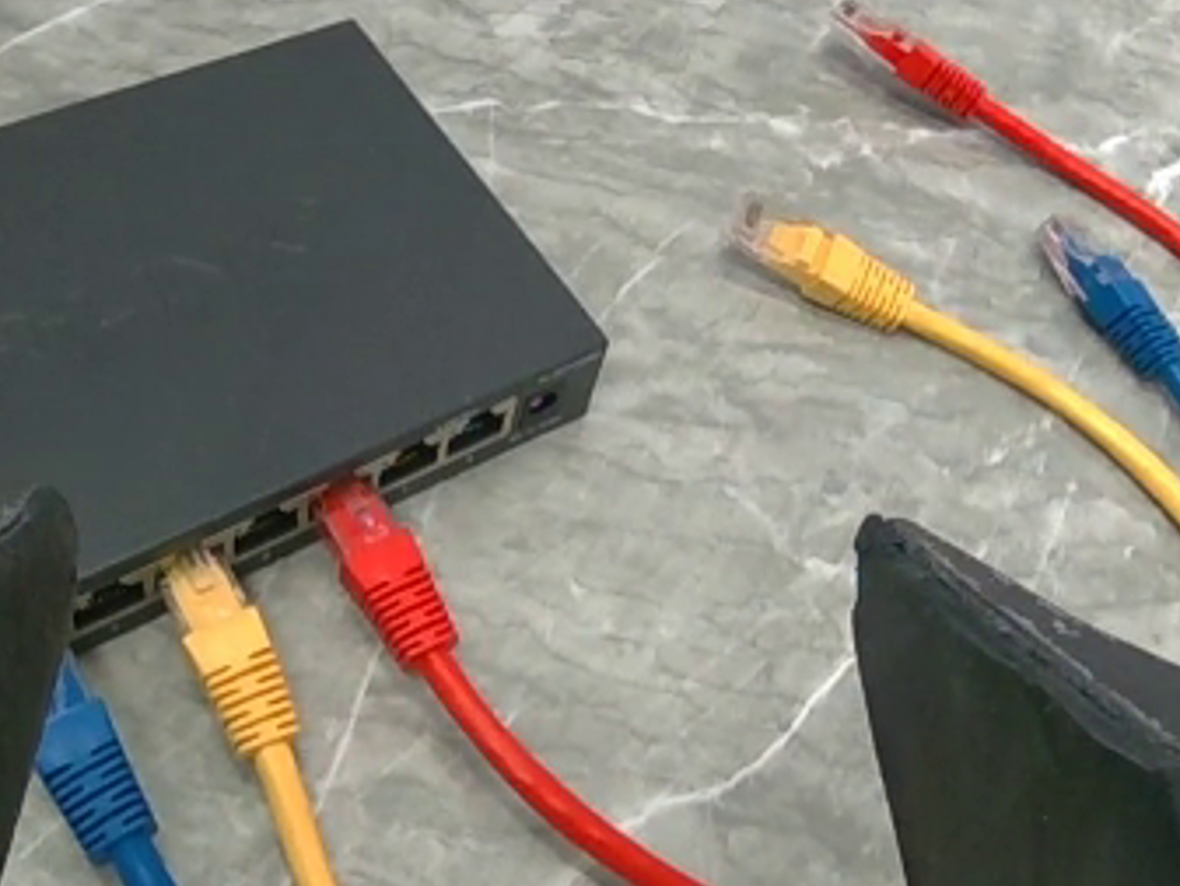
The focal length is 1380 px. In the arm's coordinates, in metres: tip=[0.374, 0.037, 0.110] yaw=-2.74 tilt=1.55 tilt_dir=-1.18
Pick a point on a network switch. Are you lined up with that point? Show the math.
Network switch: at (64, 355)
Going straight down, the gripper lands at: (383, 845)
Gap right in the image ≈ -0.064 m
Gap up in the image ≈ 0.073 m
Image right, in the arm's axes = (cos(yaw), sin(yaw)) = (cos(-2.74), sin(-2.74)) = (-0.920, -0.391)
Image up, in the arm's axes = (-sin(yaw), cos(yaw)) = (0.391, -0.920)
Move = gap right × image right + gap up × image up = -0.064 × (-0.920, -0.391) + 0.073 × (0.391, -0.920) = (0.087, -0.042) m
New position = tip + move = (0.374, 0.037) + (0.087, -0.042) = (0.461, -0.005) m
Distance to move = √(0.087² + (-0.042)²) = 0.097 m
Lined up (within 0.02 m)? 0.097 ≥ 0.02, so no
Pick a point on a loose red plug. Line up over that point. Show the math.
Loose red plug: at (898, 61)
Going straight down, the gripper lands at: (383, 845)
Gap right in the image ≈ 0.113 m
Gap up in the image ≈ 0.197 m
Image right, in the arm's axes = (cos(yaw), sin(yaw)) = (cos(-2.74), sin(-2.74)) = (-0.920, -0.391)
Image up, in the arm's axes = (-sin(yaw), cos(yaw)) = (0.391, -0.920)
Move = gap right × image right + gap up × image up = 0.113 × (-0.920, -0.391) + 0.197 × (0.391, -0.920) = (-0.027, -0.225) m
New position = tip + move = (0.374, 0.037) + (-0.027, -0.225) = (0.347, -0.188) m
Distance to move = √((-0.027)² + (-0.225)²) = 0.227 m
Already lined up (within 0.02 m)? 0.227 ≥ 0.02, so no
